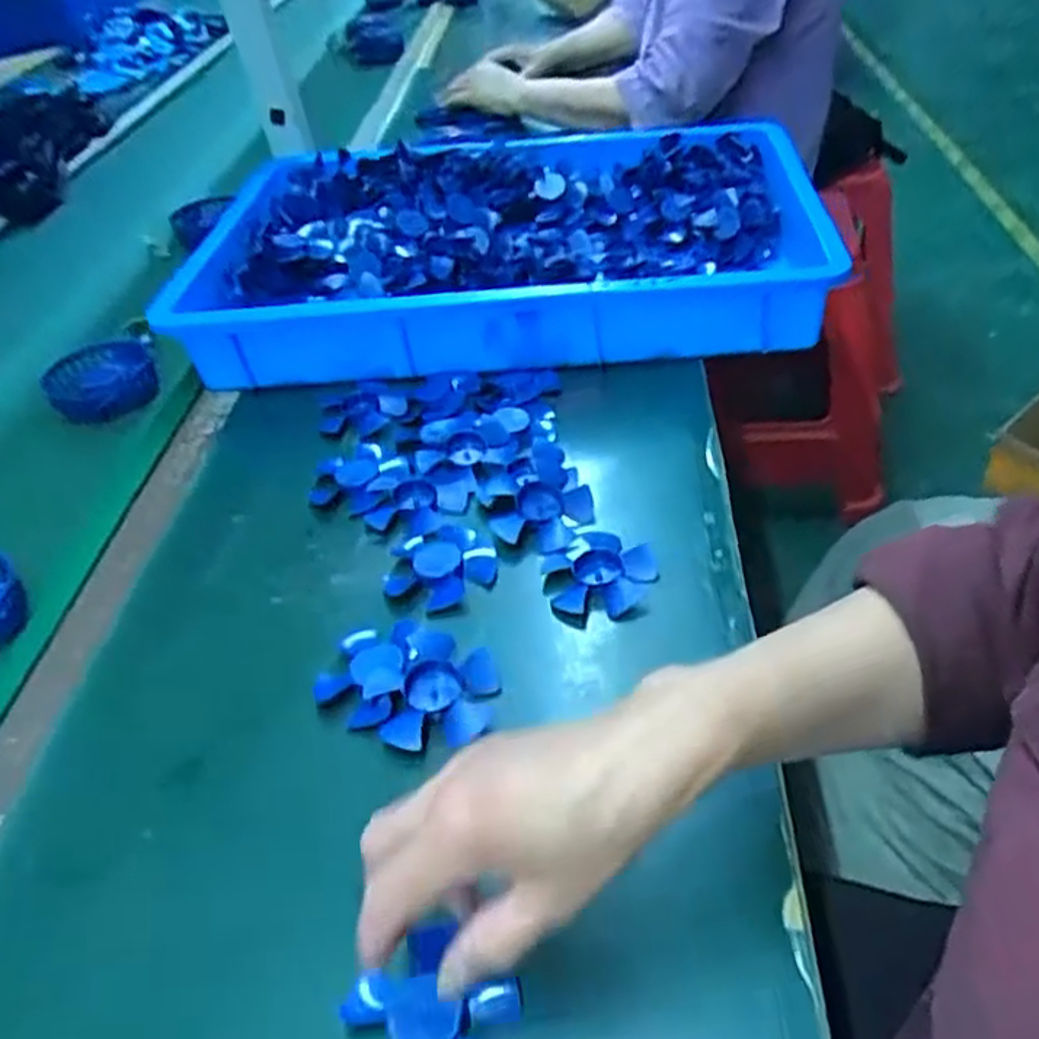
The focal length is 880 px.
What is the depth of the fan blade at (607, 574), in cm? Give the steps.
Endpoints: (541, 574), (658, 574)
Physical size: about 7.4 cm
Size in the image = 658 - 541 = 117 px
Depth = focal length * physical size / size in the image = 880 * 7.4 / 117 = 55.7 cm
